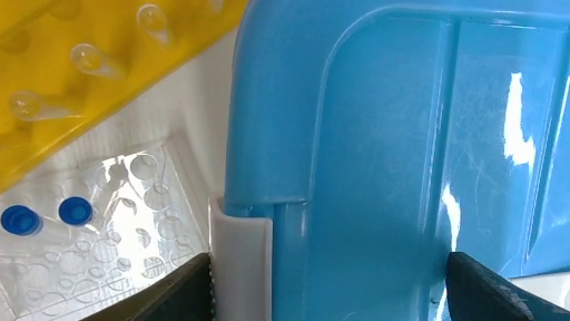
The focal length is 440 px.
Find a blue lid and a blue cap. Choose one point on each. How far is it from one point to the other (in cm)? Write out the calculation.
Blue lid: pixel (474, 96), depth ≈ 12.6 cm
Blue cap: pixel (77, 210), depth ≈ 19.5 cm
Gap in the image plane ≈ 16.2 cm
Depth gap = 19.5 - 12.6 = 6.9 cm
Straight-line distance = √(gap in the image plane² + depth gap²) = √(16.2² + 6.9²) = 17.6 cm
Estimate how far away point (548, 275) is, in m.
0.153
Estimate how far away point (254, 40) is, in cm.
10.6
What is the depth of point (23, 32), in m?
0.228
